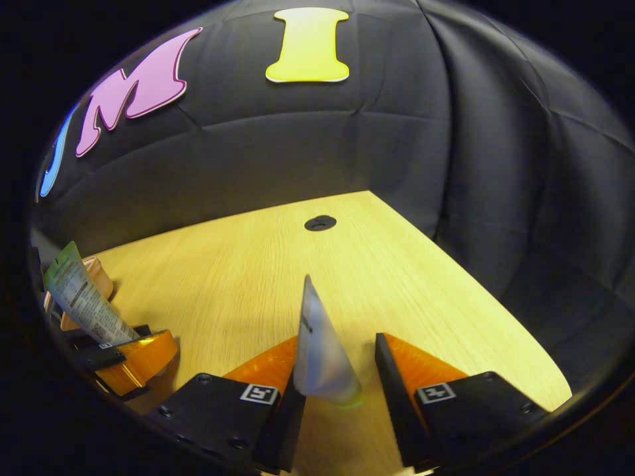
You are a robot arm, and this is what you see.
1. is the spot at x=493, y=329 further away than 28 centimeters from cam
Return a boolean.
false
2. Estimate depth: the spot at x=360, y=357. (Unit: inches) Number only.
5.3
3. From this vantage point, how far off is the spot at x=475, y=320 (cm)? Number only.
13.3
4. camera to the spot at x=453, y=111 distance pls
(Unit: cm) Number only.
36.4
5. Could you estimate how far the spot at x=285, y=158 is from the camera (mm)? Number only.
401
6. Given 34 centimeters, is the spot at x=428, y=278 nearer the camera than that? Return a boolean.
true
